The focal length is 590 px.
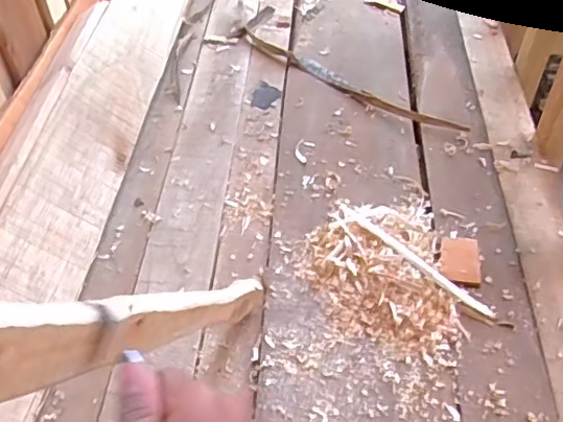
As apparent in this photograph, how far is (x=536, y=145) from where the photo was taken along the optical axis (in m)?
0.835

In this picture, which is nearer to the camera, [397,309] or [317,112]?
[397,309]

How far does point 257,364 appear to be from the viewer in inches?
24.16

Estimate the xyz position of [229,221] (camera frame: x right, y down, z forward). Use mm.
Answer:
(-67, 14, 751)

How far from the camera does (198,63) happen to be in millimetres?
992

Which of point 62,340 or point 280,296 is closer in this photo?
point 62,340

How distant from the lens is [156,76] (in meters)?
0.918

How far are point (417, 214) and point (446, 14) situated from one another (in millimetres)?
516

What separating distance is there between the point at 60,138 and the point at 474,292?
21.00 inches

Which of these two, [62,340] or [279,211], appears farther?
[279,211]

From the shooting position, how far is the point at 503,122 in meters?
0.868

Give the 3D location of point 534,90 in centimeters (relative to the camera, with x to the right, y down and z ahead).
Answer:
(40.8, -19.5, 95.1)

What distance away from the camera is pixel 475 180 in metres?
0.778

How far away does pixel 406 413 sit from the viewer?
57.5cm

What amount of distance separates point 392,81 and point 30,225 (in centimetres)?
57.9

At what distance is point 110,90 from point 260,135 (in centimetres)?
22.3

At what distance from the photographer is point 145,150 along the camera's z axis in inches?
33.35

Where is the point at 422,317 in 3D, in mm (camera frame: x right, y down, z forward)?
(151, 114, 631)

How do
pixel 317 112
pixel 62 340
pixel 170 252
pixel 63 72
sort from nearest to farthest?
1. pixel 62 340
2. pixel 170 252
3. pixel 63 72
4. pixel 317 112

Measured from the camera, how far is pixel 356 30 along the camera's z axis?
1.037 metres

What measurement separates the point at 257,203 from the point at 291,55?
33.7 cm

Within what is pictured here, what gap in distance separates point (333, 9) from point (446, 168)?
0.445 metres

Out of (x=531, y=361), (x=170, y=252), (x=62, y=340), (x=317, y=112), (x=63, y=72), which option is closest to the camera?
(x=62, y=340)
